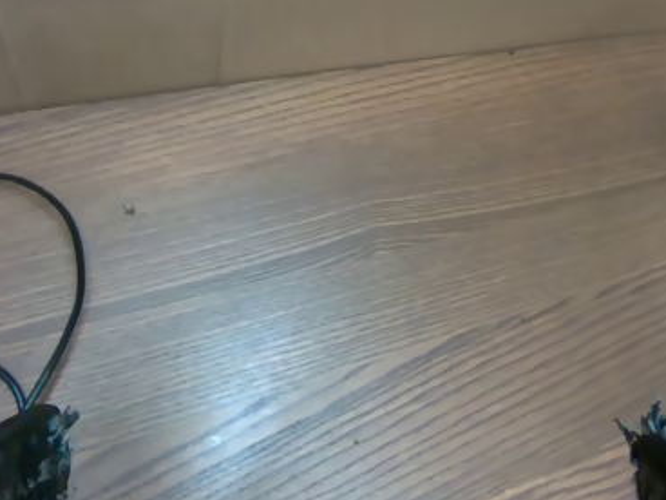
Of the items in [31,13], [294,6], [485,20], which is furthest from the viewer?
[485,20]

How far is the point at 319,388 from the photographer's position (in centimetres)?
43.0

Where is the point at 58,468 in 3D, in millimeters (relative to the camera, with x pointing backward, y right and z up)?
(-96, -44, -35)

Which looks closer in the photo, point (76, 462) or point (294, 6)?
point (76, 462)

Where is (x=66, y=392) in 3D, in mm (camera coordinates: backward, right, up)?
(-393, -174, -92)

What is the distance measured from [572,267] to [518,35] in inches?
9.39

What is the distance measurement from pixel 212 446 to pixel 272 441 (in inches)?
1.58

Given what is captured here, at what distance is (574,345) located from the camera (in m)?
0.489

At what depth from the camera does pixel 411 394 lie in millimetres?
444

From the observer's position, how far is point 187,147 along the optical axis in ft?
1.549

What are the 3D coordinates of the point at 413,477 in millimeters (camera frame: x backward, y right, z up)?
(-423, 58, -163)

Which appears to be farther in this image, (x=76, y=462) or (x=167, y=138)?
(x=167, y=138)

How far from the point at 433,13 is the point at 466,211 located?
0.173 metres

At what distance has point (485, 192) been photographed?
0.521 metres

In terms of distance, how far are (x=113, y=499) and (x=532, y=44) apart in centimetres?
55.5

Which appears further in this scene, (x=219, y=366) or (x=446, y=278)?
(x=446, y=278)

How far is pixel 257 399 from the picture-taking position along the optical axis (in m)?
0.418

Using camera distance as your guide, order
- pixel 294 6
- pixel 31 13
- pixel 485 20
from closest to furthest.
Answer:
pixel 31 13 → pixel 294 6 → pixel 485 20

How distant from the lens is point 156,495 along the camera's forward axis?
1.261 feet

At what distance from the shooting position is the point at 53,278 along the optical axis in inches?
16.39

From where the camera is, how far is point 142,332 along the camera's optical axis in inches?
16.40

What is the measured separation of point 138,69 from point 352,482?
1.124 ft

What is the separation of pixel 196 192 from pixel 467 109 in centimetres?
26.6
